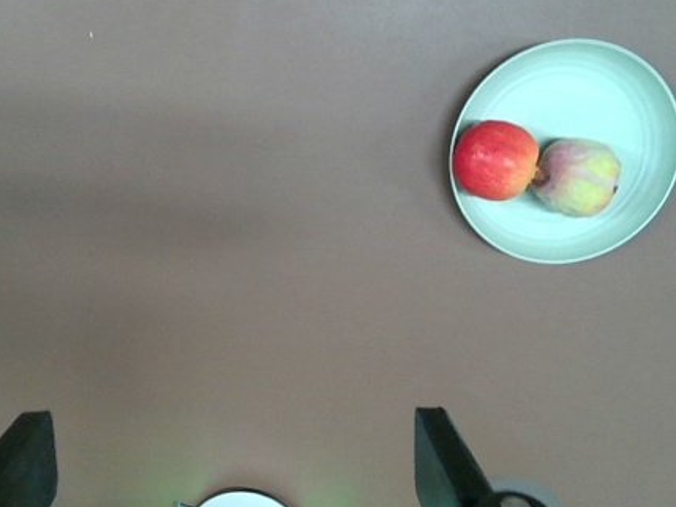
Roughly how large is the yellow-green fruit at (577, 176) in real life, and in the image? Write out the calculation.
Real size ≈ 7.2 cm
Opposite edges: (565, 214), (589, 141)
Size in the image = √((589 - 565)² + (214 - 141)²) = 77 px
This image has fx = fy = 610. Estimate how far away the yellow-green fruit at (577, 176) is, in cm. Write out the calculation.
Depth = focal length · real size / size in the image = 610 · 7.2 / 77 = 57.0 cm
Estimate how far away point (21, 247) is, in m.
0.69
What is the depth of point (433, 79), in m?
0.62
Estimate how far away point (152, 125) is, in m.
0.65
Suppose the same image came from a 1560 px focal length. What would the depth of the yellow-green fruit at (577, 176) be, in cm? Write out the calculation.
Depth = focal length · real size / size in the image = 1560 · 7.2 / 77 = 145.9 cm
